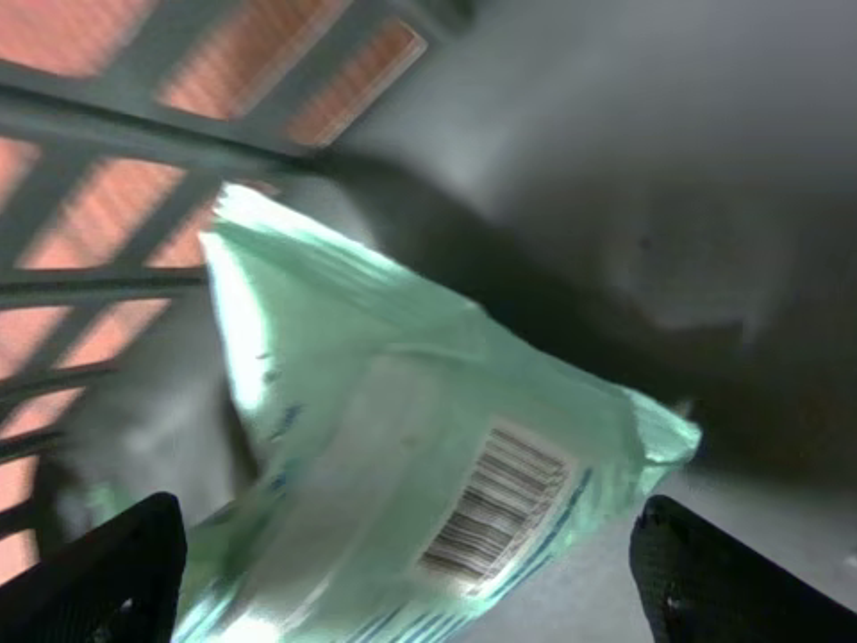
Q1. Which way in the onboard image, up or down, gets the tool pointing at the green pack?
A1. Up.

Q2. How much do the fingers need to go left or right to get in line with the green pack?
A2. 0.009m to the right.

